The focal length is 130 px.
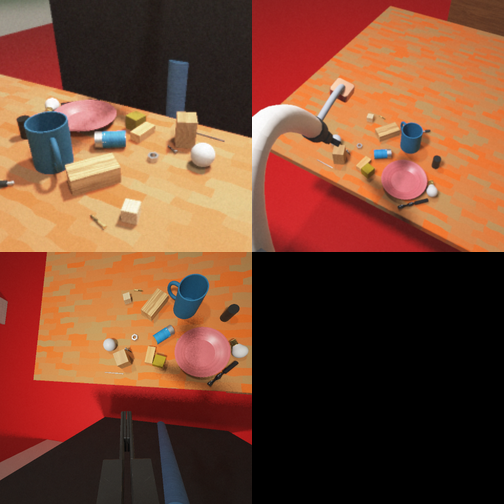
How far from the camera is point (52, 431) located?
1458 mm

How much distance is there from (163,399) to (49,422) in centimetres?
130.8

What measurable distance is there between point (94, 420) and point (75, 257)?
4.185ft

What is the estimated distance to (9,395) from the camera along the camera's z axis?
162.9cm

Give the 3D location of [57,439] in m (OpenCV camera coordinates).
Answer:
(-0.765, 0.689, 1.436)

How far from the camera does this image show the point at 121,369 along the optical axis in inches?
17.31

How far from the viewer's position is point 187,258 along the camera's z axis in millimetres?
419

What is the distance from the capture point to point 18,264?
176.1cm

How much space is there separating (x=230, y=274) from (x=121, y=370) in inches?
17.79

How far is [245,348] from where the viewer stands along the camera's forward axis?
33.4 cm

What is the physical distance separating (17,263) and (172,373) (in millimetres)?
2654

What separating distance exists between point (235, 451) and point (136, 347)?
84.4 cm

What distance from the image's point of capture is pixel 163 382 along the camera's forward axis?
407 millimetres

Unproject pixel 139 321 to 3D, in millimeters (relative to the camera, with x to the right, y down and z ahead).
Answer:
(49, -198, 439)

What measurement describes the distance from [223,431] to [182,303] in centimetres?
118.3

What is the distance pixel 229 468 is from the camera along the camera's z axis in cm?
55.6

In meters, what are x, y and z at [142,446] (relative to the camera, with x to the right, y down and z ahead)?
(0.093, 0.392, 0.727)

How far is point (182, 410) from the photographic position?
46.41 inches
